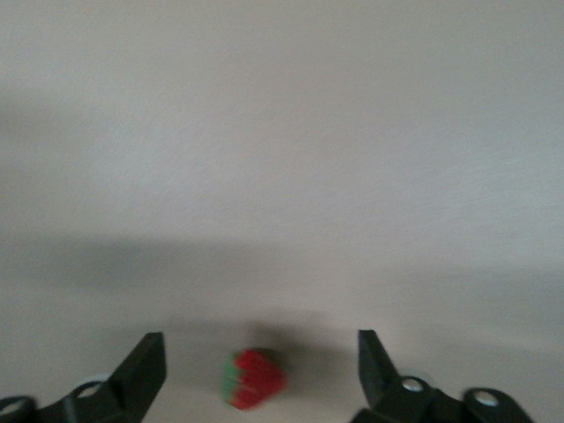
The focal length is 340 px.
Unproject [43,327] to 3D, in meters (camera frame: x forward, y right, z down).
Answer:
(0.221, -0.157, 0.075)

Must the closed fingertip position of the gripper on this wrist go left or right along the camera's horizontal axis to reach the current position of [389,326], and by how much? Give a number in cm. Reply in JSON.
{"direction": "right", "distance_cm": 7.1}

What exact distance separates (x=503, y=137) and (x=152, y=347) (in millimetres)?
213

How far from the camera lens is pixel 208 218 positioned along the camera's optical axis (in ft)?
0.695

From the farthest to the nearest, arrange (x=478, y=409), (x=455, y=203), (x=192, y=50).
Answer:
(x=192, y=50) → (x=455, y=203) → (x=478, y=409)

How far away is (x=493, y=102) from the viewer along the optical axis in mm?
197

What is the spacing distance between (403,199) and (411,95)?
62 mm

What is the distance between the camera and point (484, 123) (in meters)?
0.197

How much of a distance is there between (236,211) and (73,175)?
115 millimetres

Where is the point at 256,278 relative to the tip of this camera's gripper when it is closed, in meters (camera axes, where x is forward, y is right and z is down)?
(0.043, -0.006, -0.020)

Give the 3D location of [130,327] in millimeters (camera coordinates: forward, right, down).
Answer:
(215, -97, 73)

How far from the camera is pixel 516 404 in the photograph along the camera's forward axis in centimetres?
9.4

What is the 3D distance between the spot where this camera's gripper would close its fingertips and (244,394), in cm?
4.7

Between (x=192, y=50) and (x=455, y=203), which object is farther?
(x=192, y=50)

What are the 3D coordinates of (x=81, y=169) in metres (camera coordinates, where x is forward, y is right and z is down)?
(0.225, -0.135, -0.029)

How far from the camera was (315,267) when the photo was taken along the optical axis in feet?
0.665

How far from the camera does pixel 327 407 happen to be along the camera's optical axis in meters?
0.198

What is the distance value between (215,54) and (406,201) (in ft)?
0.493

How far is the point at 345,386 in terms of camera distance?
197 mm

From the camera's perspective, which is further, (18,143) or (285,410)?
(18,143)

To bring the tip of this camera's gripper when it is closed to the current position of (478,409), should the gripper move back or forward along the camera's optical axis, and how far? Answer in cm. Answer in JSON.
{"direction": "back", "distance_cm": 7.2}

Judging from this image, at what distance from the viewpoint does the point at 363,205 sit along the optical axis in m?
0.201

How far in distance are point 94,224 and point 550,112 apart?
285mm

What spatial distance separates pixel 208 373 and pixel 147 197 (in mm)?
116

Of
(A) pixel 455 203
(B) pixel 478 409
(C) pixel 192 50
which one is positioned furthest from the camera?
(C) pixel 192 50

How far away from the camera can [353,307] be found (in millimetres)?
199
